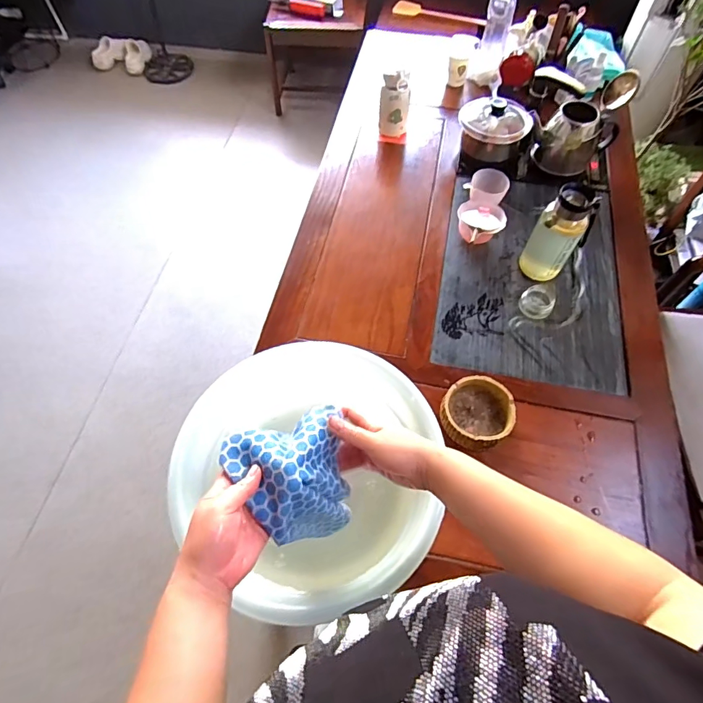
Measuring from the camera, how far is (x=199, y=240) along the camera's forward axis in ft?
6.195

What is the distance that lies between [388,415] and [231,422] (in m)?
0.239

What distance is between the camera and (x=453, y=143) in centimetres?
111.6

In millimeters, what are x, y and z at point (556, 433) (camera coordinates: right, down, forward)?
(350, 139, 742)

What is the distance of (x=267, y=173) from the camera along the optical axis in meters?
2.087

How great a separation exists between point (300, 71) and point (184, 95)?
24.48 inches

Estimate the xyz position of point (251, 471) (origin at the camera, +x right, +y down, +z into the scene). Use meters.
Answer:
(-0.107, 0.128, 0.466)

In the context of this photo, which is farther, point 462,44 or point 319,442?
point 462,44

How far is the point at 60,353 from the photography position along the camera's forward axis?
1.622 metres

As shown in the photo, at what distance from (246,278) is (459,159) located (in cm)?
103.0

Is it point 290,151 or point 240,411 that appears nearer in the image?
point 240,411

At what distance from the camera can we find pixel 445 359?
83.9 centimetres

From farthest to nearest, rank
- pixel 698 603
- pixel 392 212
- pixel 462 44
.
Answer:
pixel 462 44
pixel 392 212
pixel 698 603

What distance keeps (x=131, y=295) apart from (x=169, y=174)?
0.713m

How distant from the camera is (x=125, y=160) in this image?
2097 millimetres

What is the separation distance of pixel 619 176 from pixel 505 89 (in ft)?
1.305

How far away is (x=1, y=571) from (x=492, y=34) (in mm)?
2032

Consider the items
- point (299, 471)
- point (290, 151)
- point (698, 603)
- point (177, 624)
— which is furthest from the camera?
point (290, 151)

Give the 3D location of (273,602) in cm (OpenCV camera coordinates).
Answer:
(-9.4, 30.4, 52.7)

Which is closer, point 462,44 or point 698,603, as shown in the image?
point 698,603

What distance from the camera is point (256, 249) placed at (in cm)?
189.1

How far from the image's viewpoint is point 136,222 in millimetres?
1874

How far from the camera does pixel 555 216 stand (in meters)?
0.811
